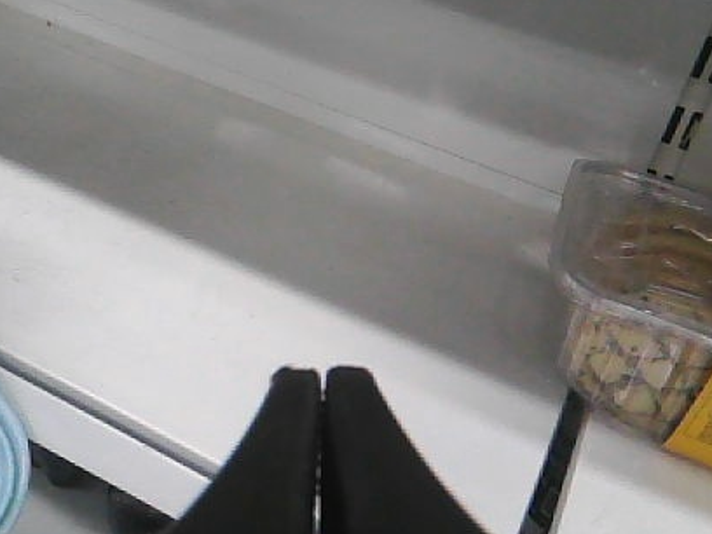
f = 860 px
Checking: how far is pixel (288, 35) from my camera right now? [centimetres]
Approximately 67.5 centimetres.
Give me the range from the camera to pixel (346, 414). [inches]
Approximately 4.0 inches.
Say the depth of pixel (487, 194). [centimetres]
Approximately 66.1 centimetres.
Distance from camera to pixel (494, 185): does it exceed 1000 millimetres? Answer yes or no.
No.
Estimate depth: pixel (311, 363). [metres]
Approximately 0.475 metres.
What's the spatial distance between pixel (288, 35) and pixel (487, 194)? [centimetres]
Approximately 20.1 centimetres.
